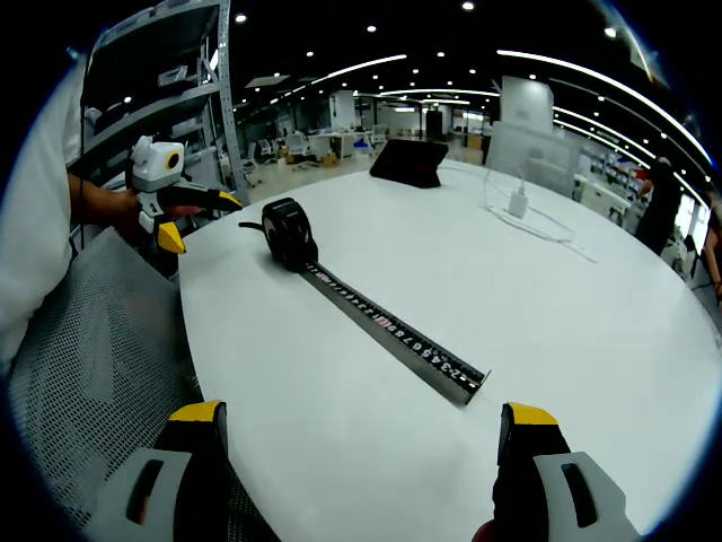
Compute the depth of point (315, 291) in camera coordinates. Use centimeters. 25.6
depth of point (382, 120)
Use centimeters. 483.8
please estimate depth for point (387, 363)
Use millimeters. 183
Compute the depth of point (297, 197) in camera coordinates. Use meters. 0.537
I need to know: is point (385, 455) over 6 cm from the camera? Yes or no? Yes
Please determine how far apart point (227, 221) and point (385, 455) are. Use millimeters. 543
